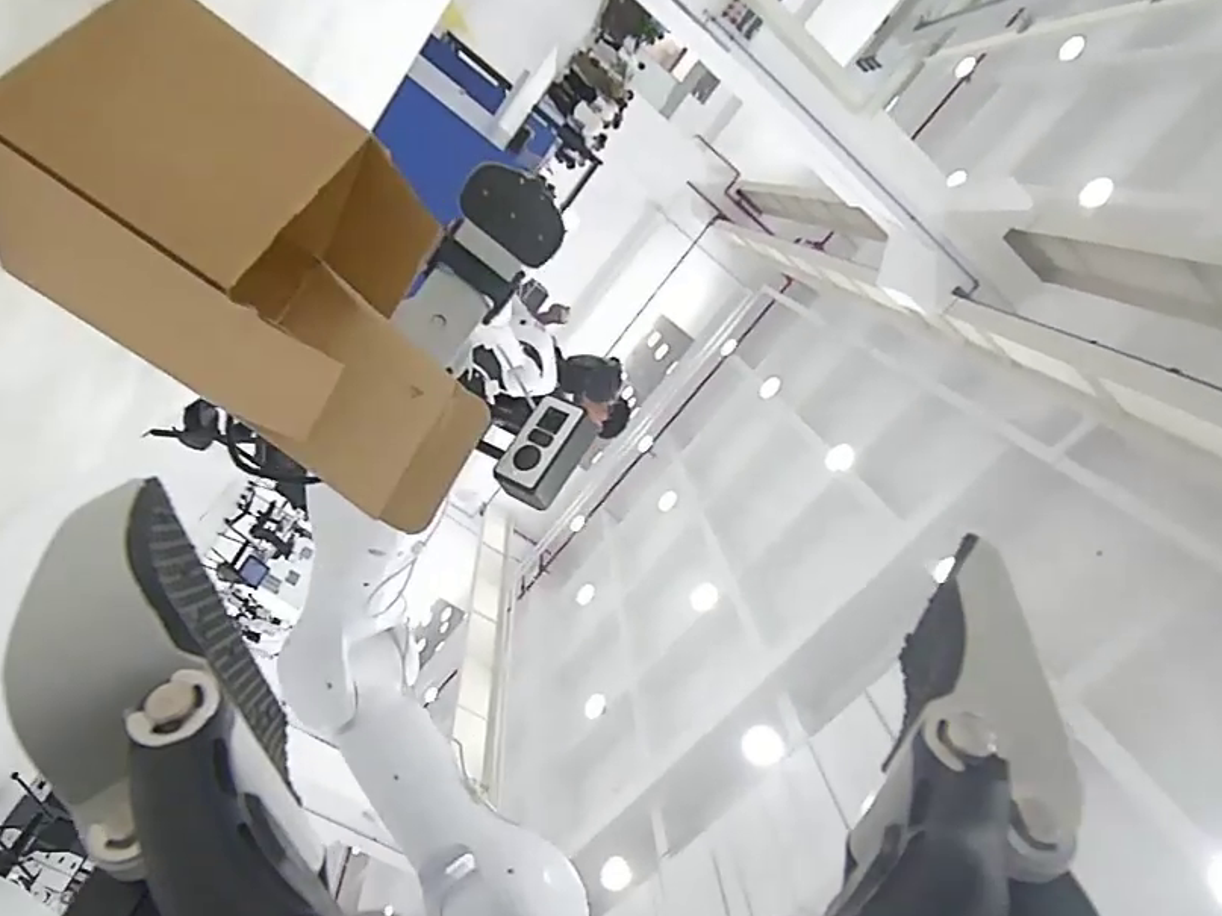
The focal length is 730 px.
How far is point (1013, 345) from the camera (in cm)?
566.3
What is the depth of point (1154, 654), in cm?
421.6
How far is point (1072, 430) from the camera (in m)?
5.296
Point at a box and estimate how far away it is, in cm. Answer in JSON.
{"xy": [171, 188], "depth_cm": 20.9}
